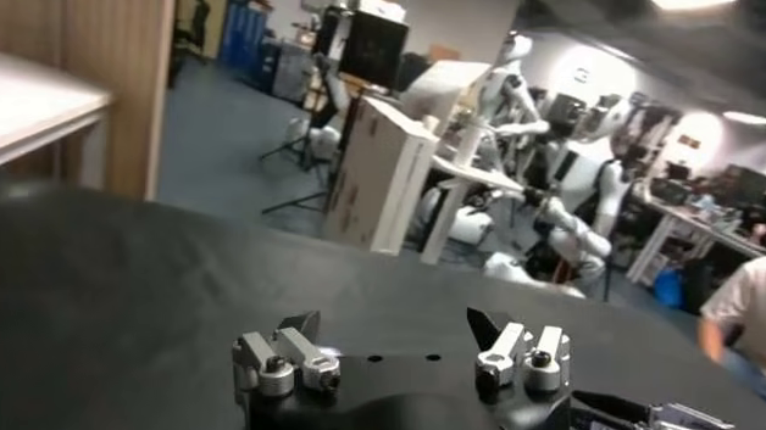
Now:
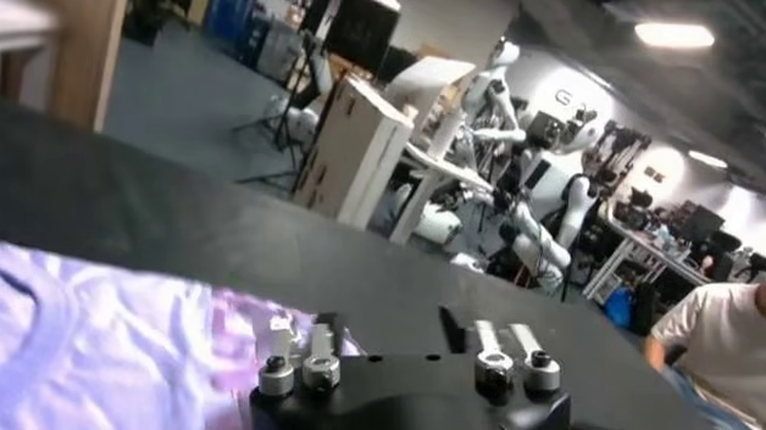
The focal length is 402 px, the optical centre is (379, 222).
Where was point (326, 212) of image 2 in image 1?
[363, 231]
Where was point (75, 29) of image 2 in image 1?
[123, 98]
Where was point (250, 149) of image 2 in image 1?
[277, 174]
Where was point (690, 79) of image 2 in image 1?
[717, 38]
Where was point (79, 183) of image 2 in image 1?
[162, 257]
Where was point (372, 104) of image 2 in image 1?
[395, 123]
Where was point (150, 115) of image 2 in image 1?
[182, 155]
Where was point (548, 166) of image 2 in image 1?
[576, 156]
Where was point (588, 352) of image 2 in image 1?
[647, 350]
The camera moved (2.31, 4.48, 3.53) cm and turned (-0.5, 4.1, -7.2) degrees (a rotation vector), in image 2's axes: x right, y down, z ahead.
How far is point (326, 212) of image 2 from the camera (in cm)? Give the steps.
In image 1: (363, 231)
Lens distortion: small
Without the rotation = (363, 231) rotated by (0.5, -4.1, 7.2) degrees = (333, 224)
Disparity in y = 224 - 212 = 12 px
Pixels from centre = 224 - 222 = 2 px
Depth = (focal length * move down - pixels from centre * move ahead) / disparity = (402 * 4.48 - 2 * 3.53) / 12 = (1800.96 - 7.06) / 12 = 1793.9 / 12 = 149.5 cm
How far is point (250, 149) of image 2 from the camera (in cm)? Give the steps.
In image 1: (277, 174)
Lens distortion: small
Without the rotation = (277, 174) rotated by (0.5, -4.1, 7.2) degrees = (253, 155)
Disparity in y = 155 - 149 = 6 px, too small to triangulate
Estimated depth: about 336.6 cm
